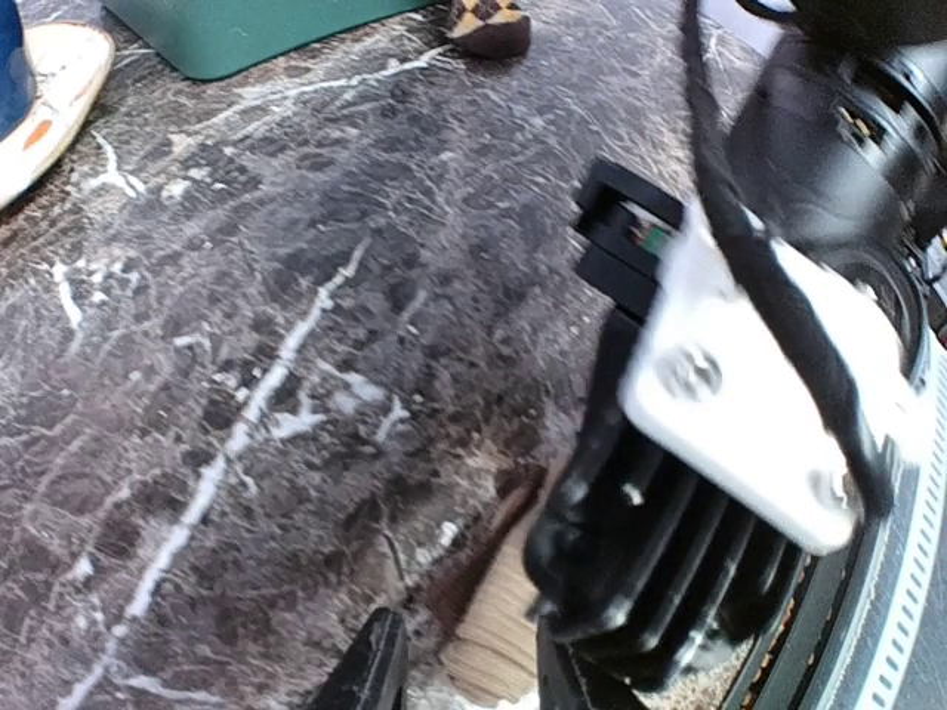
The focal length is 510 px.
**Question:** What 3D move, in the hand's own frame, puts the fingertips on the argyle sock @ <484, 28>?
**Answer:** 1.1 cm right, 17.0 cm up, 29.3 cm forward.

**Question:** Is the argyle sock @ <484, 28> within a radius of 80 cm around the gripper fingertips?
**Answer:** Yes.

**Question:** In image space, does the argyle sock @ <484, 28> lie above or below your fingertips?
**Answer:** Above.

